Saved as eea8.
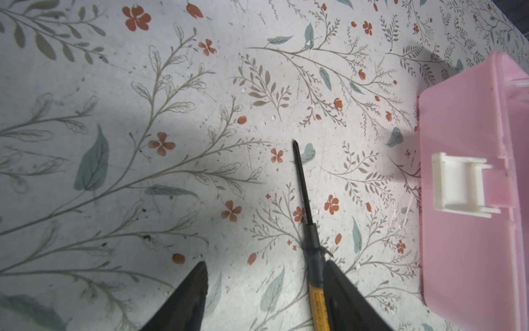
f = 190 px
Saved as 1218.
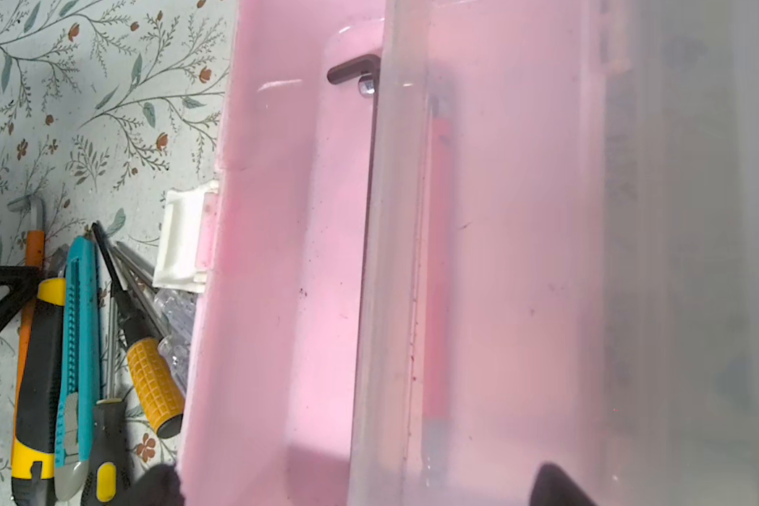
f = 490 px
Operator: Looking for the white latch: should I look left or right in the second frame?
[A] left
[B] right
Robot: [A]
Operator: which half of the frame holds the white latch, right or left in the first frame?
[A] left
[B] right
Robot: [B]
